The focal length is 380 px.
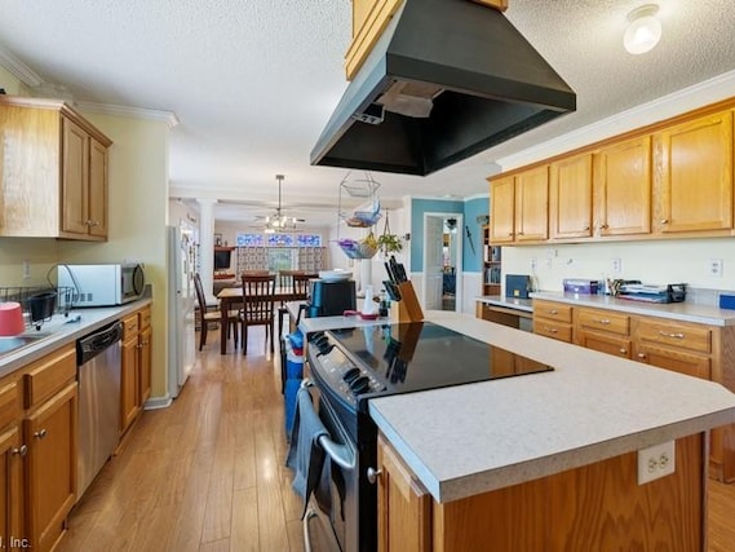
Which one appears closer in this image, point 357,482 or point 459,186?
point 357,482

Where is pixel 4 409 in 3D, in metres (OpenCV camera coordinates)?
(-1.15, 0.42, 1.25)

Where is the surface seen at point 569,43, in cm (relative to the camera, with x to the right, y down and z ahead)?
(107, -123, 196)

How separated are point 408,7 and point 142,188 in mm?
2724

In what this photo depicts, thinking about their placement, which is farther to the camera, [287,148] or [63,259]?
[287,148]

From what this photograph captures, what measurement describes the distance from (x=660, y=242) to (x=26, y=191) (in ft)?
13.4

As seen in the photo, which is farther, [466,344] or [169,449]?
[169,449]

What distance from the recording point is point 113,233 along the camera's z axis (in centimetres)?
296

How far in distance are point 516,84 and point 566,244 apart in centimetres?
289

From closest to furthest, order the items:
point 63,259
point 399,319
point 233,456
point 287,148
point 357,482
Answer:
point 357,482
point 399,319
point 233,456
point 63,259
point 287,148

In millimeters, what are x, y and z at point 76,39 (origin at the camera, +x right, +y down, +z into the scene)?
(-1521, -1241, 2048)

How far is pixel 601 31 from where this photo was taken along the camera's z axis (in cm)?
185

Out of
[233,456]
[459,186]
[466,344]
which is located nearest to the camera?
[466,344]

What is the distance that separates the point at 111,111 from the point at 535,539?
359cm

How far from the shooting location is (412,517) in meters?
0.70

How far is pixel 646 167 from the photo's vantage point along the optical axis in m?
2.50

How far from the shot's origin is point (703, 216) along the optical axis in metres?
2.19

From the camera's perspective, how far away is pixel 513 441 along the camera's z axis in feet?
2.24

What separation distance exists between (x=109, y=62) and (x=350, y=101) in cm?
194

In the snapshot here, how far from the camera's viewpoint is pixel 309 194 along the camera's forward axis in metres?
6.38

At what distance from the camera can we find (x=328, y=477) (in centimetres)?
111

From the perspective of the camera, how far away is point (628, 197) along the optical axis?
264cm

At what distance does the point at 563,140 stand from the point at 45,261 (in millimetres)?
4285
